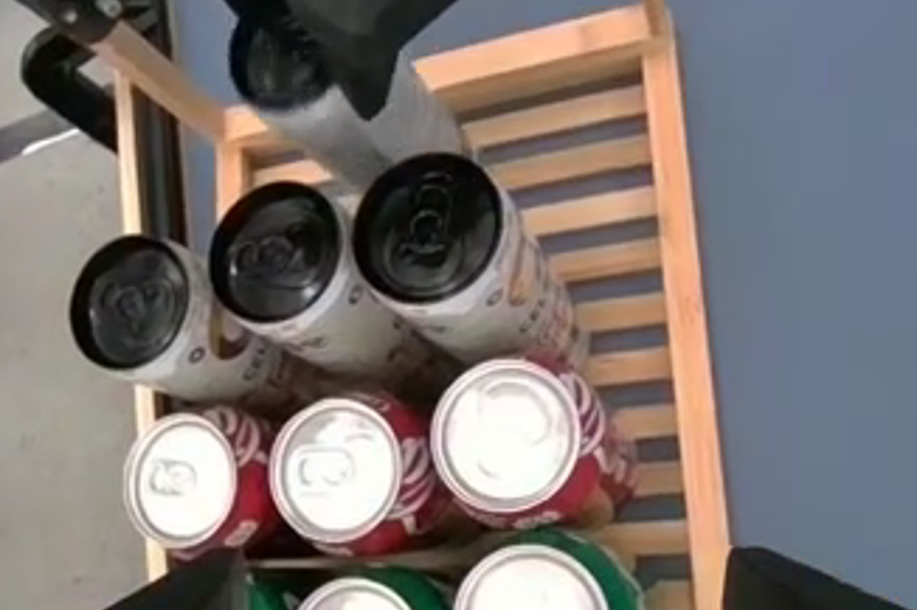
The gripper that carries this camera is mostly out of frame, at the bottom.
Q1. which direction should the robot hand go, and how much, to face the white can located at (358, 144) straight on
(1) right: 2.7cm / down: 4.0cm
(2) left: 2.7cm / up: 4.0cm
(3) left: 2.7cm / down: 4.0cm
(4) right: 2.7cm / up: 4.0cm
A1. (2)

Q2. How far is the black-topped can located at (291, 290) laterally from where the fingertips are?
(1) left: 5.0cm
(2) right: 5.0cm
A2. (1)

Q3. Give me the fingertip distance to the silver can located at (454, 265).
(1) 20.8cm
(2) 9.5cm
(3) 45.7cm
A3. (1)

